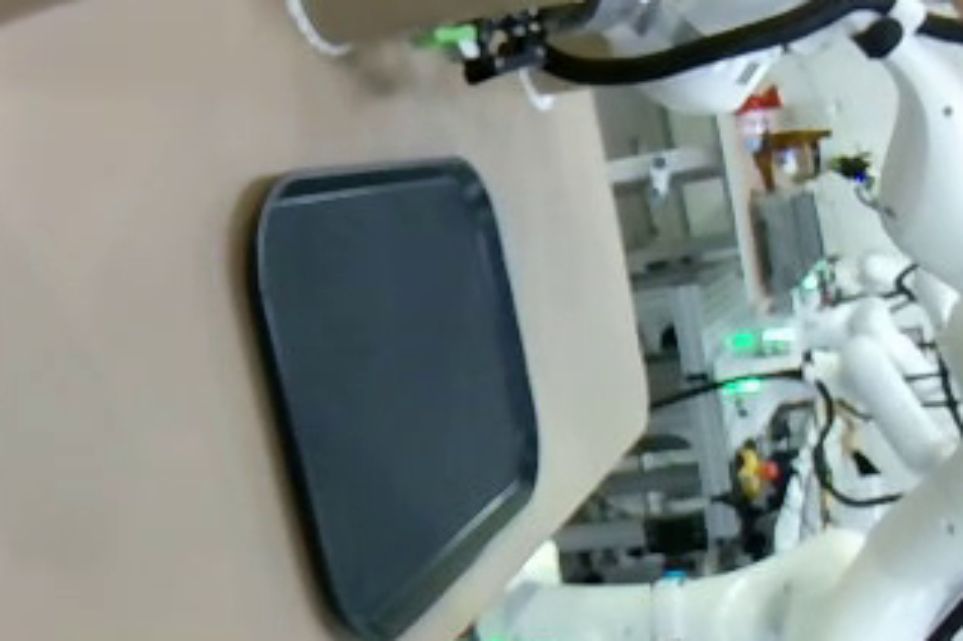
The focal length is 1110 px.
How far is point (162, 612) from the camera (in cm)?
46.0
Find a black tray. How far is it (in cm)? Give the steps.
Position in the image: (387, 311)
Edges: (355, 167), (443, 590)
Size in pixels = sqrt((443 - 355)^2 + (590 - 167)^2) = 432 px
Real size: about 26.4 cm
Distance from the camera = focal length * real size / size in pixels = 1110 * 26.4 / 432 = 67.8 cm
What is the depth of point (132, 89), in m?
0.469
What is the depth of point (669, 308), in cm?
254.9
